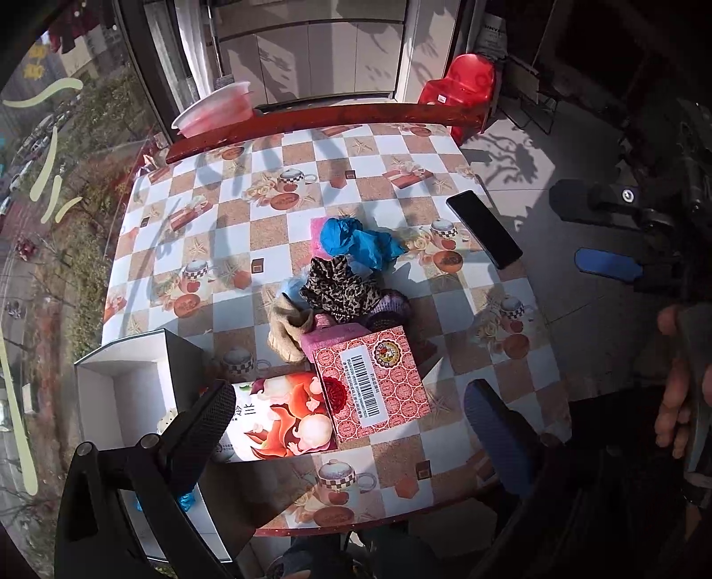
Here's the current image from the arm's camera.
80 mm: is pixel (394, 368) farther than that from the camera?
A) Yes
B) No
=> A
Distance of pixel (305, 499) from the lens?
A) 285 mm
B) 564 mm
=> A
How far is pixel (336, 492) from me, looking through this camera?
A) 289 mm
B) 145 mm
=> A
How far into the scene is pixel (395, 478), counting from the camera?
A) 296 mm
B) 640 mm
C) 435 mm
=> A
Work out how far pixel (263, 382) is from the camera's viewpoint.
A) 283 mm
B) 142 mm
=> A
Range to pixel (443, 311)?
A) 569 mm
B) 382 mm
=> B
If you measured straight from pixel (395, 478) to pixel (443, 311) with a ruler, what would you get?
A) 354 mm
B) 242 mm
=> B
